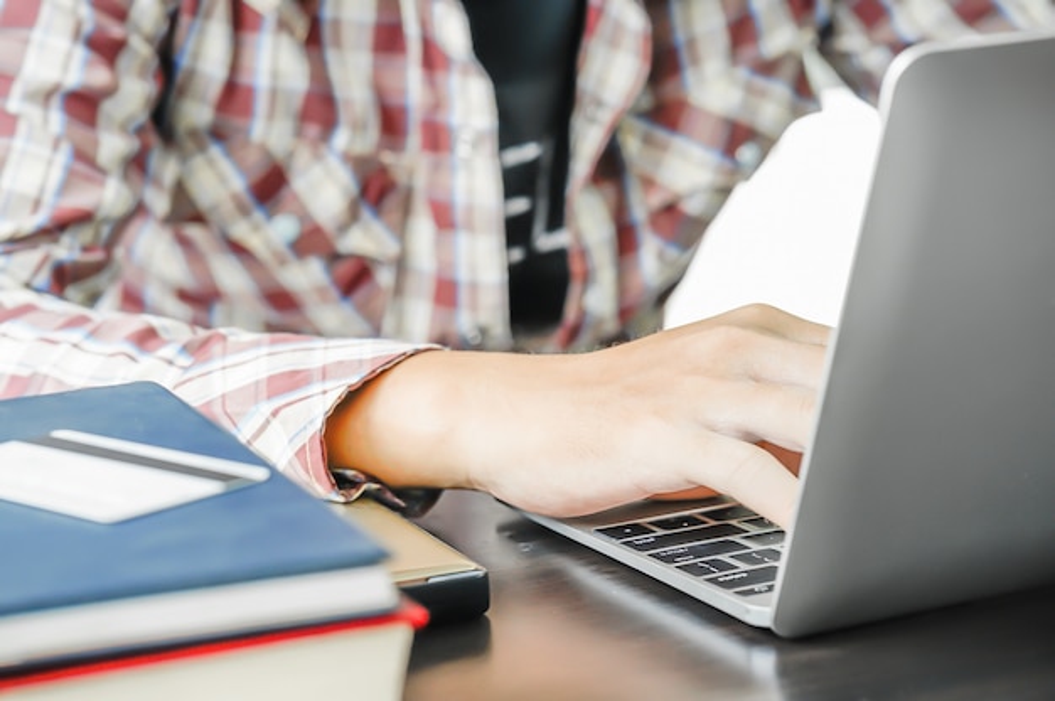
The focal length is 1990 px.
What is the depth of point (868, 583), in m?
0.814
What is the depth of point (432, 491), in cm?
103.9
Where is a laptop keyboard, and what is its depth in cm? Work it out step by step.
Pixel: (710, 545)
Opposite edges: (599, 528), (779, 556)
Apparent size = √((779 - 599)² + (556 - 528)²) = 182 px
Real size ≈ 8.5 cm
Distance from the camera = focal length × real size / apparent size = 1990 × 8.5 / 182 = 92.9 cm
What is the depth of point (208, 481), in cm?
74.2
